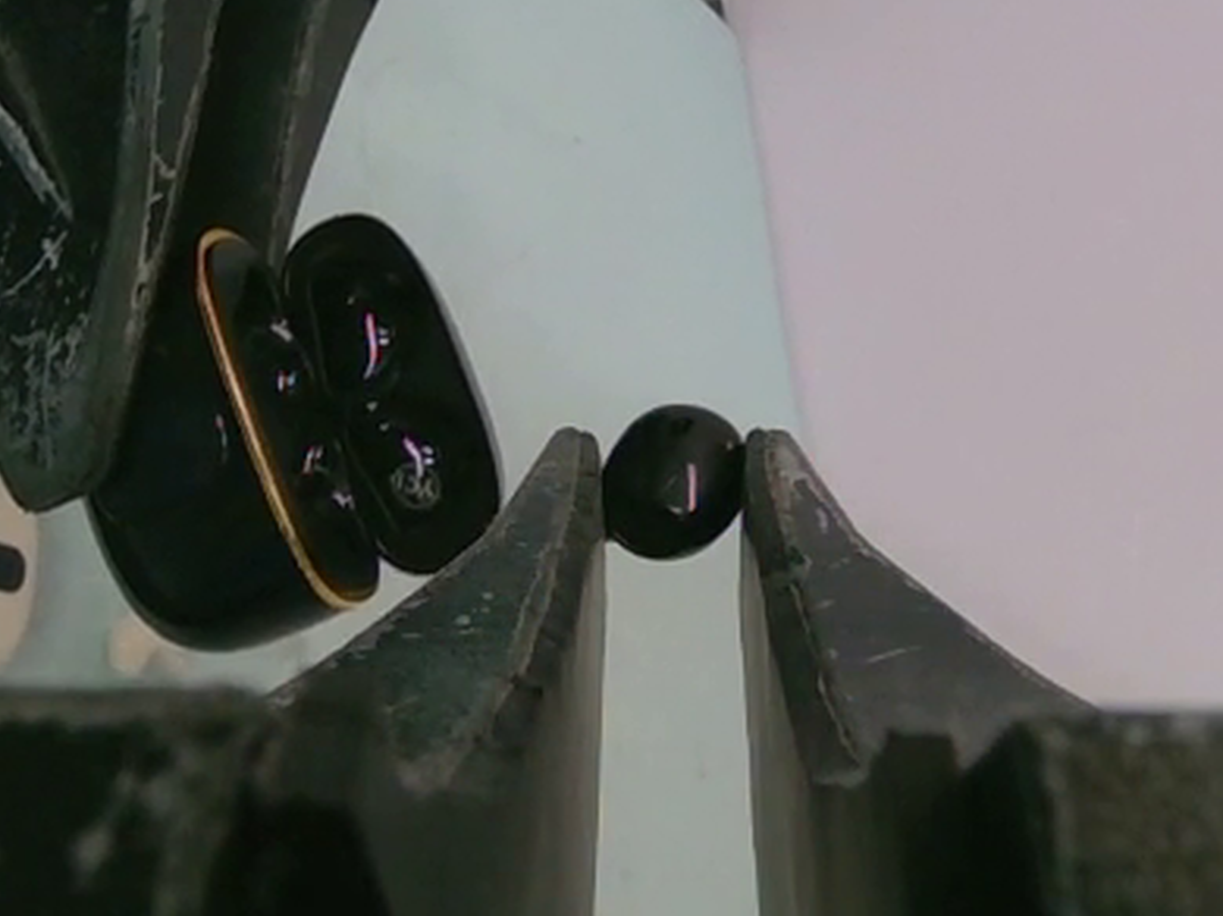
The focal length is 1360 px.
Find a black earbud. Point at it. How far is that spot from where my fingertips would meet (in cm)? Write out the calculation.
Where the fingertips would meet: at (669, 459), depth ~ 14.9 cm
Black earbud: at (678, 459), depth ~ 14.1 cm
Forward = object depth - fingertip depth = 14.1 - 14.9 = -0.8 cm
Right of the fingertips ~ 0.1 cm
Down from the fingertips ~ -0.1 cm
Straight-line distance = sqrt(forward**2 + right**2 + down**2) = sqrt((-0.8)**2 + 0.1**2 + (-0.1)**2) = 0.8 cm
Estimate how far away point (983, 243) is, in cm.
85.0
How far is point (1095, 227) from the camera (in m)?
0.812
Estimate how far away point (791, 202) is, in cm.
94.1
